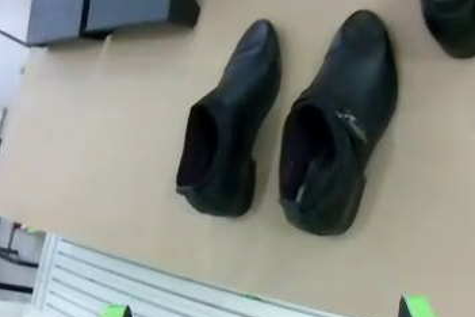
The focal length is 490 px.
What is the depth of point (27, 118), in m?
0.980
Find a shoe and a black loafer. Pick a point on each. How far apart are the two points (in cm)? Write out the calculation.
Shoe: pixel (334, 126), depth: about 47.8 cm
Black loafer: pixel (218, 167), depth: about 54.9 cm
Difference in the image plane: about 12.6 cm
Depth difference = 54.9 - 47.8 = 7.1 cm
Distance = sqrt(difference in the image plane^2 + depth difference^2) = sqrt(12.6^2 + 7.1^2) = 14.5 cm
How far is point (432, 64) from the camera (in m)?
0.531
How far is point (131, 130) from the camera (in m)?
0.776
